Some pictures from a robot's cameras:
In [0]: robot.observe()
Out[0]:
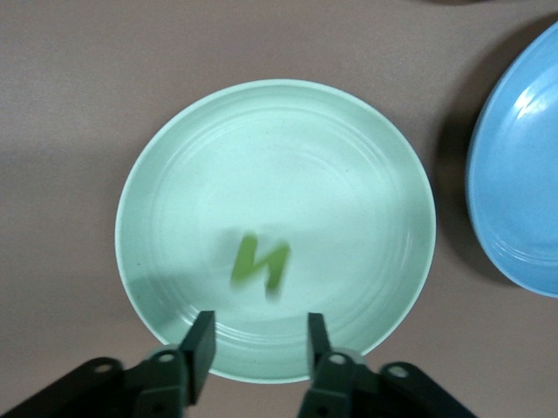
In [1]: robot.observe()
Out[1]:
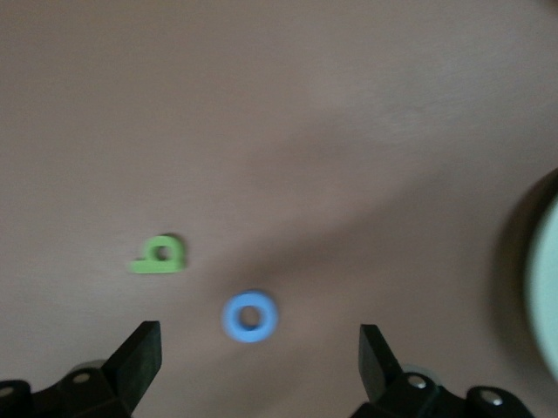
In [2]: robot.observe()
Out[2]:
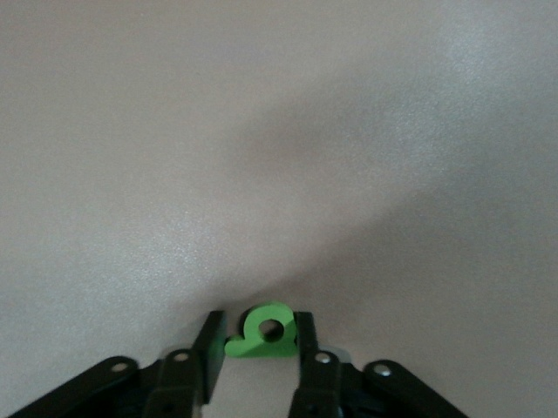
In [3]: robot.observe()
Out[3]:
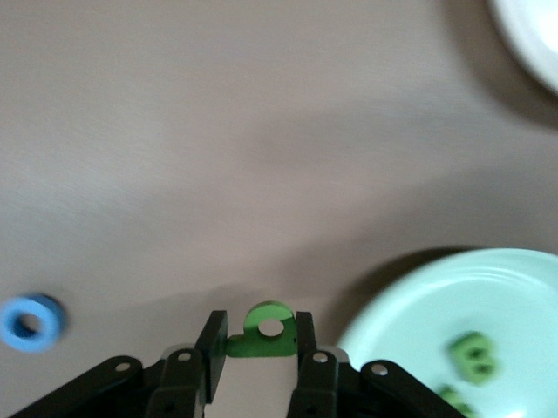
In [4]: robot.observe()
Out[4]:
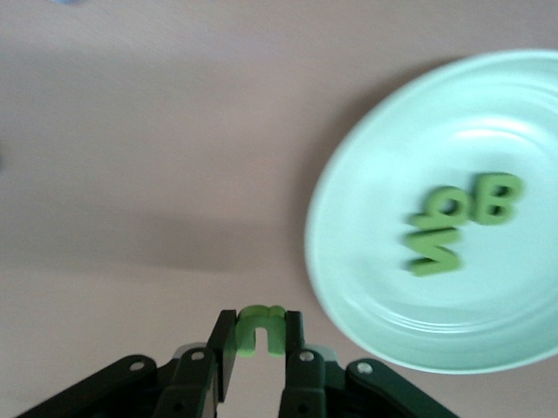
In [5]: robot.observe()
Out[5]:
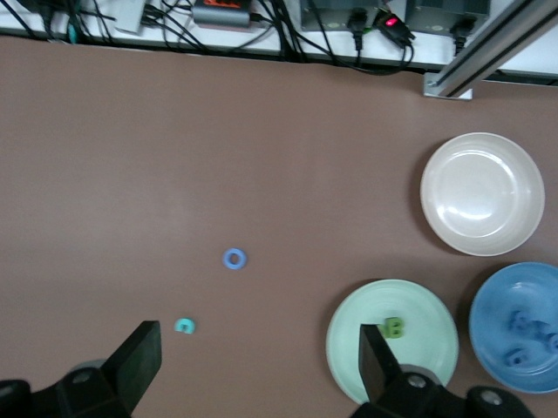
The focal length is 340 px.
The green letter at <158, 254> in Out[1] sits 8.7 inches from the camera.
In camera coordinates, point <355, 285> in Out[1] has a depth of 9.0 inches.
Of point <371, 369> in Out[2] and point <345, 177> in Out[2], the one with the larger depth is point <345, 177> in Out[2].
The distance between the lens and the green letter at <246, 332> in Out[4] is 6.0 inches.
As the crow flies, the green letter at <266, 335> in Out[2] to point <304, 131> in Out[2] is 3.7 inches.
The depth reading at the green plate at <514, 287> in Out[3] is 8.2 inches.
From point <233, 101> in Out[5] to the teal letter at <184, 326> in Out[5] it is 14.5 inches.
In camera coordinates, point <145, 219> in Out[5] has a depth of 21.0 inches.
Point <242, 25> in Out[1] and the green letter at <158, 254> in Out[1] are 6.4 inches apart.
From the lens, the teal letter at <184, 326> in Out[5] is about 20.5 inches away.
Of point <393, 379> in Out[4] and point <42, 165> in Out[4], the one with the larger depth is point <42, 165> in Out[4].
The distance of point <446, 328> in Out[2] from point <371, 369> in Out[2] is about 2.7 inches.
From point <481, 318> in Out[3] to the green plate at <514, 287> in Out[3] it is 1.1 inches.
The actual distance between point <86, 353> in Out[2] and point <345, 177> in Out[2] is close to 5.8 inches.
